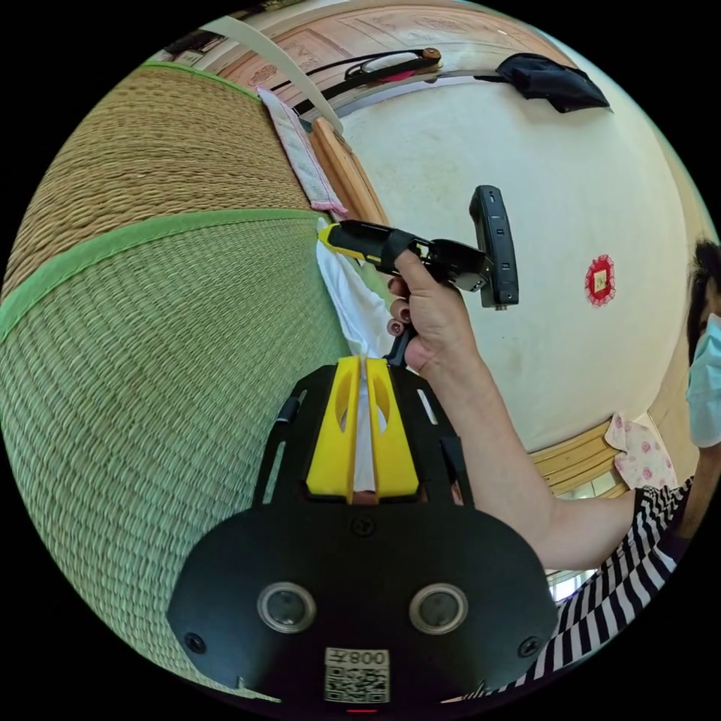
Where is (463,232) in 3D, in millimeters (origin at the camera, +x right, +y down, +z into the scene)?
(560, -752, 955)

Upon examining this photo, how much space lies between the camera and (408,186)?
84.9 centimetres

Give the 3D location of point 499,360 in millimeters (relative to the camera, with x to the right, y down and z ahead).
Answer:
(1028, -52, 1393)

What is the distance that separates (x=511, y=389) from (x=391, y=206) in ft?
5.34

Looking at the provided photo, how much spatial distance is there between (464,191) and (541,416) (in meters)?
2.11

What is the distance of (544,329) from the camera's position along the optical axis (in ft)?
3.84

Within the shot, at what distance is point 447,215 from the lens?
90.7 centimetres

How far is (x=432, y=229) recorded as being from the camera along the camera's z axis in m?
0.98

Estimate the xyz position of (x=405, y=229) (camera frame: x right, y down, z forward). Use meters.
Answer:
(0.237, -0.750, 0.989)

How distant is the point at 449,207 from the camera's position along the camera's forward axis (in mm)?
874

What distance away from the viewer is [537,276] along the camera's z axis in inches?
38.61

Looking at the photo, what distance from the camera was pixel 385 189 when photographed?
86.8 centimetres

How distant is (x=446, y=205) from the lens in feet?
2.85

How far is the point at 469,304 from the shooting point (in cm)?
114.4
